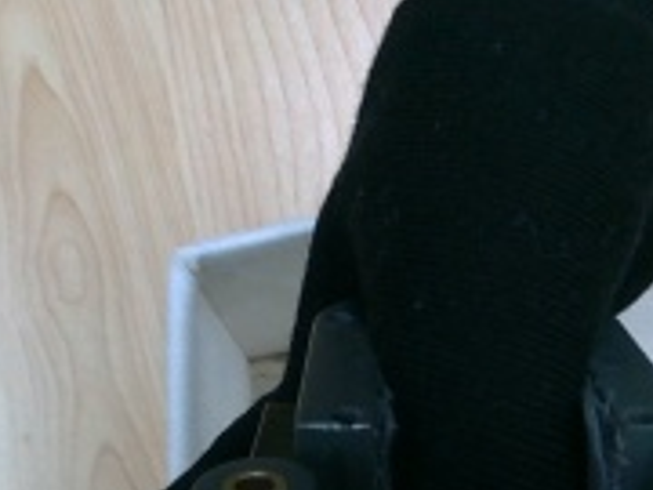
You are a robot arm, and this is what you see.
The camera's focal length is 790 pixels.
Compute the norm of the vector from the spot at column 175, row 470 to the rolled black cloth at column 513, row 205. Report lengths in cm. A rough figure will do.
approx 10 cm
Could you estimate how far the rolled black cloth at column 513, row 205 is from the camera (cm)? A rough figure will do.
Maybe 8 cm.
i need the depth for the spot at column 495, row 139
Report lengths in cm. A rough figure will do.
8 cm, roughly.
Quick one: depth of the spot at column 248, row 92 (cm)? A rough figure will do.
31 cm from the camera.
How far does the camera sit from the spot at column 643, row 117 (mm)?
Estimated at 81 mm.
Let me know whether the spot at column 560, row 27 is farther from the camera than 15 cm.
No
